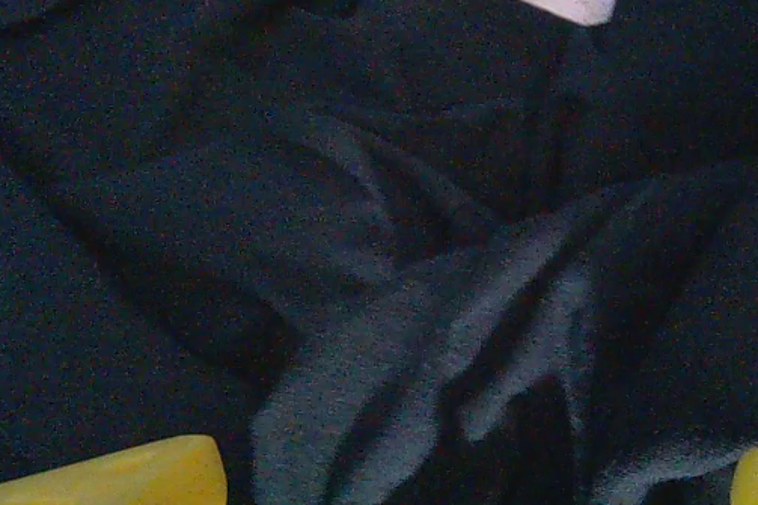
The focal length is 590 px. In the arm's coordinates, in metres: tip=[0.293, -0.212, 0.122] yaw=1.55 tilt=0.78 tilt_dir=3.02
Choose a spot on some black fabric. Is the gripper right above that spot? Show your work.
Black fabric: pixel (484, 267)
Spot straight below the gripper: (458, 464)
Offset right in the picture ≈ 0.005 m
Offset up in the picture ≈ 0.043 m
Picture right, in the arm's axes = (cos(yaw), sin(yaw)) = (cos(1.55), sin(1.55)) = (0.021, 1.000)
Picture up, in the arm's axes = (-sin(yaw), cos(yaw)) = (-1.000, 0.021)
Move = offset right * picture right + offset up * picture up = 0.005 * (0.021, 1.000) + 0.043 * (-1.000, 0.021) = (-0.043, 0.006) m
Target = tip + move = (0.293, -0.212) + (-0.043, 0.006) = (0.250, -0.206) m
Length of the move = sqrt((-0.043)^2 + 0.006^2) = 0.043 m
Lined up (within 0.02 m)? 0.043 >= 0.02, so no
